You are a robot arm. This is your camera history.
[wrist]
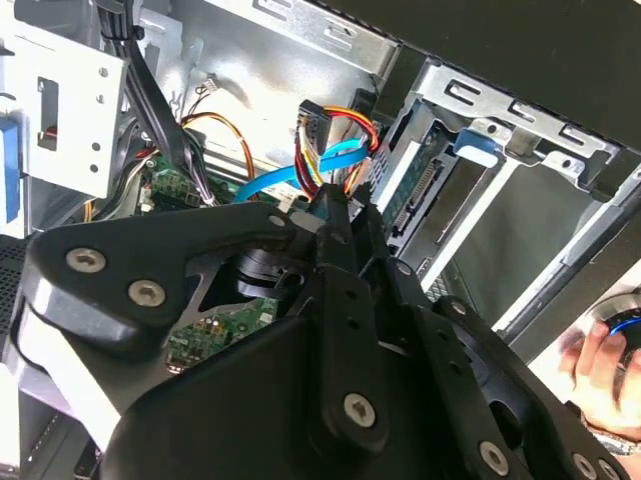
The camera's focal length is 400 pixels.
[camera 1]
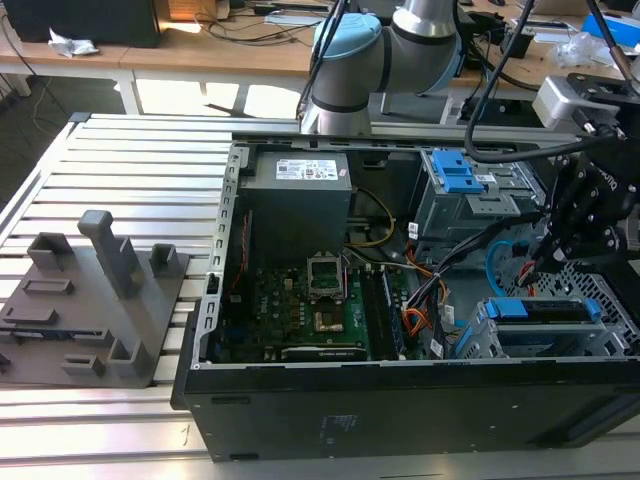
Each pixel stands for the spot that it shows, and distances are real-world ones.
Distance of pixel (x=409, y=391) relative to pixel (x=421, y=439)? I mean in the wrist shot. 0.01 metres
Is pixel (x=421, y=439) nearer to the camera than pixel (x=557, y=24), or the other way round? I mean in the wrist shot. pixel (x=421, y=439)
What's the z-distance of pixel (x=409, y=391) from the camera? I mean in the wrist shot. 0.08 metres
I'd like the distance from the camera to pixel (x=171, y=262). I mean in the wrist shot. 0.08 metres
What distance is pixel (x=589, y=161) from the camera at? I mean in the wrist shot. 0.16 metres
